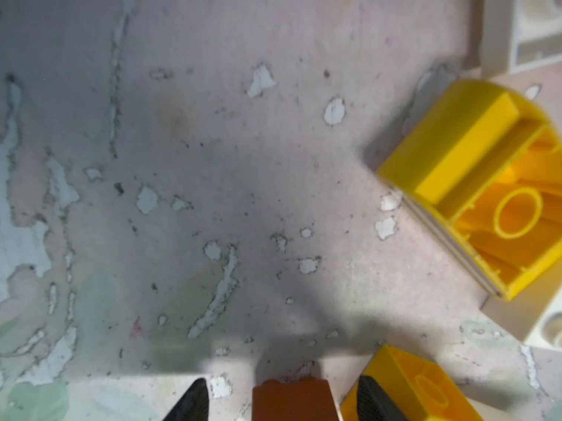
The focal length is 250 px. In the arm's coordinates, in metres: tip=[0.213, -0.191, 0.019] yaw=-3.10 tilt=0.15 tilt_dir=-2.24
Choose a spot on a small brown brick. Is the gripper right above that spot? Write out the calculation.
Small brown brick: pixel (295, 410)
Where the gripper would land: (278, 361)
Offset right in the picture ≈ 0.005 m
Offset up in the picture ≈ -0.006 m
Picture right, in the arm's axes = (cos(yaw), sin(yaw)) = (cos(-3.10), sin(-3.10)) = (-0.999, -0.042)
Picture up, in the arm's axes = (-sin(yaw), cos(yaw)) = (0.042, -0.999)
Move = offset right × picture right + offset up × picture up = 0.005 × (-0.999, -0.042) + (-0.006) × (0.042, -0.999) = (-0.005, 0.006) m
New position = tip + move = (0.213, -0.191) + (-0.005, 0.006) = (0.208, -0.185) m
Length of the move = √((-0.005)² + 0.006²) = 0.008 m
Lined up (within 0.02 m)? 0.008 < 0.02, so yes
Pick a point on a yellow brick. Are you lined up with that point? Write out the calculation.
Yellow brick: pixel (417, 395)
Where the gripper would land: (278, 361)
Offset right in the picture ≈ 0.042 m
Offset up in the picture ≈ 0.009 m (measured in the arm's xy plane; from this camera angle, the point appears below the landing spot)
Picture right, in the arm's axes = (cos(yaw), sin(yaw)) = (cos(-3.10), sin(-3.10)) = (-0.999, -0.042)
Picture up, in the arm's axes = (-sin(yaw), cos(yaw)) = (0.042, -0.999)
Move = offset right × picture right + offset up × picture up = 0.042 × (-0.999, -0.042) + 0.009 × (0.042, -0.999) = (-0.042, -0.011) m
New position = tip + move = (0.213, -0.191) + (-0.042, -0.011) = (0.171, -0.202) m
Length of the move = √((-0.042)² + (-0.011)²) = 0.043 m
Lined up (within 0.02 m)? 0.043 ≥ 0.02, so no
